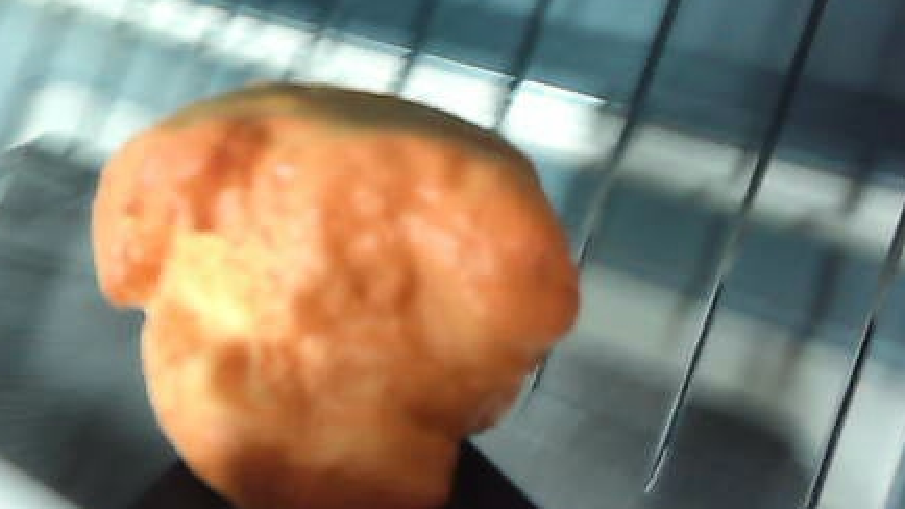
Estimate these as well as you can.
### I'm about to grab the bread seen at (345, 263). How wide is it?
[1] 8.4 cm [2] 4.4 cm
[2]

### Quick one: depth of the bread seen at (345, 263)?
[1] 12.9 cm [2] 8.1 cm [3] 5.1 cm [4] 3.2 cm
[2]

